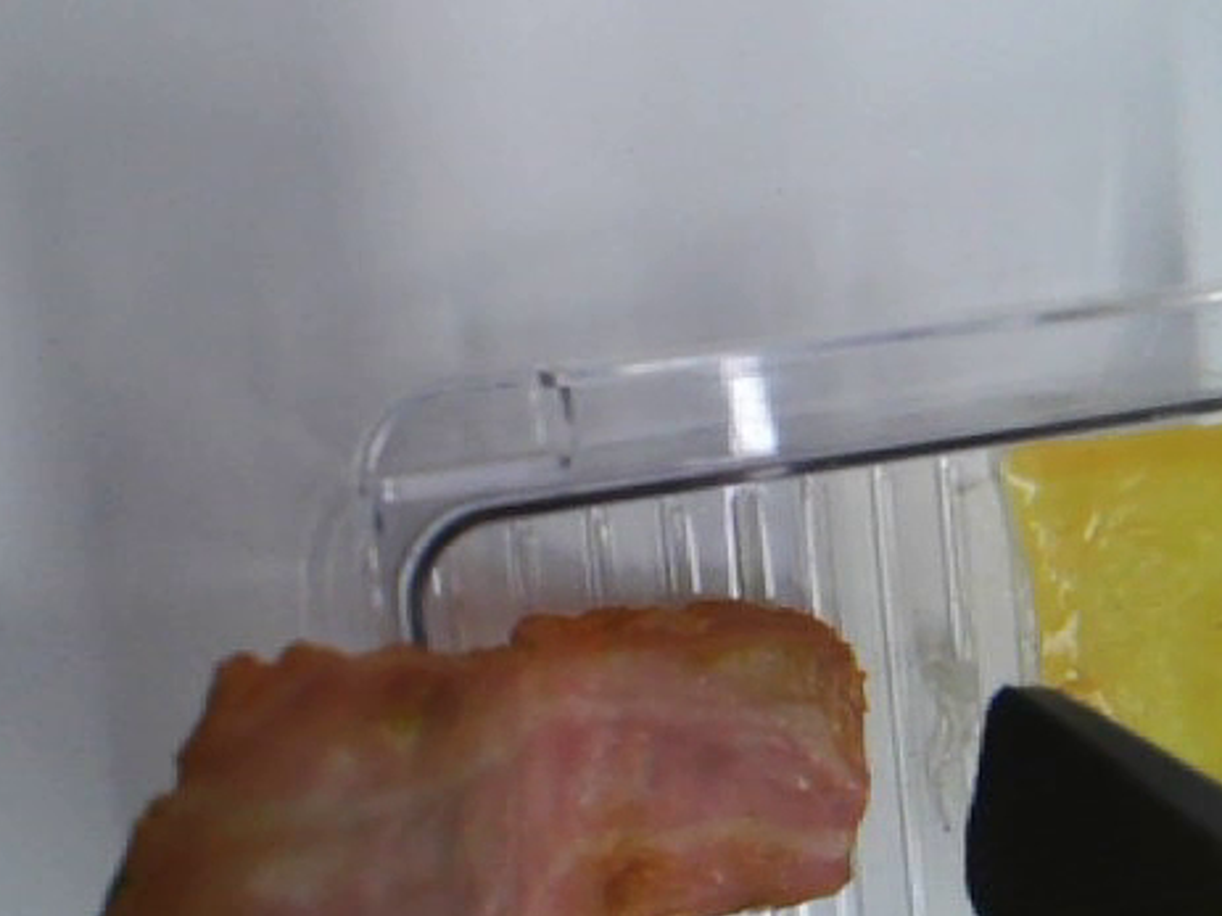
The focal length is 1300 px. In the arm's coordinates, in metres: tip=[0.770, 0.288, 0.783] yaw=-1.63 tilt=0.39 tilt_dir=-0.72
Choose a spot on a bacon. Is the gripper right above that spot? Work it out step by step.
Bacon: at (397, 840)
Spot straight below the gripper: (458, 787)
Error right in the image ≈ -0.008 m
Error up in the image ≈ 0.000 m
Image right, in the arm's axes = (cos(yaw), sin(yaw)) = (cos(-1.63), sin(-1.63)) = (-0.059, -0.998)
Image up, in the arm's axes = (-sin(yaw), cos(yaw)) = (0.998, -0.059)
Move = error right × image right + error up × image up = -0.008 × (-0.059, -0.998) + 0.000 × (0.998, -0.059) = (0.000, 0.008) m
Target = tip + move = (0.770, 0.288) + (0.000, 0.008) = (0.770, 0.296) m
Distance to move = √(0.000² + 0.008²) = 0.008 m
Lined up (within 0.02 m)? 0.008 < 0.02, so yes
